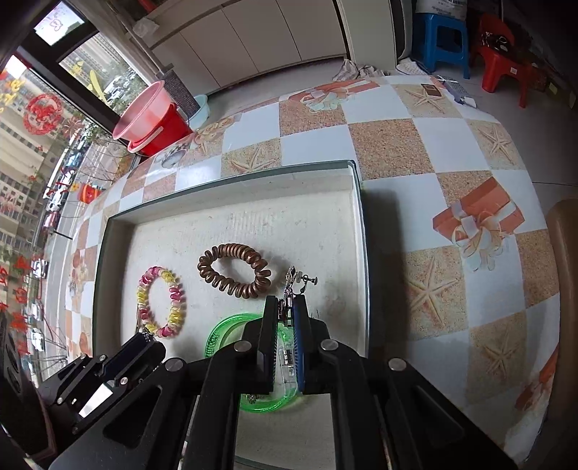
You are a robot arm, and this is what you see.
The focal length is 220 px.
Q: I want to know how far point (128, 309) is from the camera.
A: 0.208 m
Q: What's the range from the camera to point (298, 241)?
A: 0.163 m
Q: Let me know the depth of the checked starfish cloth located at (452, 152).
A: 0.142 m
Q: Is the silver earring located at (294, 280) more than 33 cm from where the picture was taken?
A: no
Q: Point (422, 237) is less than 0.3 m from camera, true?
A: yes
